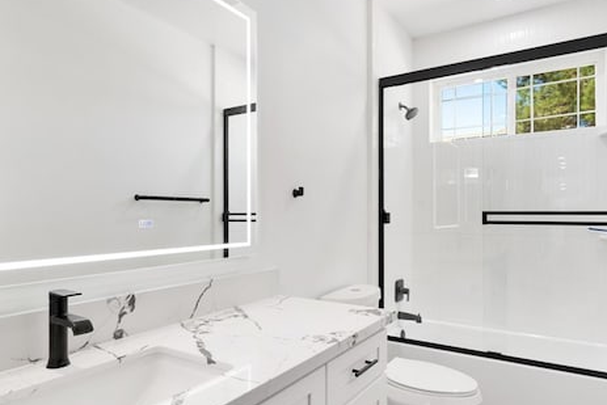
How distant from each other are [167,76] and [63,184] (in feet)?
1.67

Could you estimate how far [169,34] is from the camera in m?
1.38

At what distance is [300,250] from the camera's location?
1.95m

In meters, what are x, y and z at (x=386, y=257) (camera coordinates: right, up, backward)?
(0.55, -0.37, -2.75)

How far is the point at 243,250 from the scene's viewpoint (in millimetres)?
1611

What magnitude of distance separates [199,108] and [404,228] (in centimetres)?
195

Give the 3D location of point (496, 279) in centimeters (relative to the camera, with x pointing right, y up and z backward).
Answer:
(131, -53, -278)

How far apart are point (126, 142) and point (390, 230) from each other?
6.46ft

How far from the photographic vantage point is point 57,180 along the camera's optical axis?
3.43 feet

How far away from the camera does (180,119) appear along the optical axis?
141 centimetres

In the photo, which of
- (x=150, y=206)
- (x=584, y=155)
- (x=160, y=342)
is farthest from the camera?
(x=584, y=155)

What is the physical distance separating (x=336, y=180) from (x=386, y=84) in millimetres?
897

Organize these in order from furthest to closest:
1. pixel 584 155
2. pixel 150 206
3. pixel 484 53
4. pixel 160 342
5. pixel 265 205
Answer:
pixel 484 53, pixel 584 155, pixel 265 205, pixel 150 206, pixel 160 342

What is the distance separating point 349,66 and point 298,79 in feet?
2.02

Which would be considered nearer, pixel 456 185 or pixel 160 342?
pixel 160 342

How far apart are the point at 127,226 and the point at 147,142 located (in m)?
0.27

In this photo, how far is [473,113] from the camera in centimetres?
293

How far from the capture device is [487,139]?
113 inches

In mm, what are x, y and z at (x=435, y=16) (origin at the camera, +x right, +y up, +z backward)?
(945, 1324, -3004)

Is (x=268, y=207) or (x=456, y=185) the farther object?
(x=456, y=185)

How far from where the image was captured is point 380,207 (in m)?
2.71

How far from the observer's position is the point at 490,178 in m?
2.78
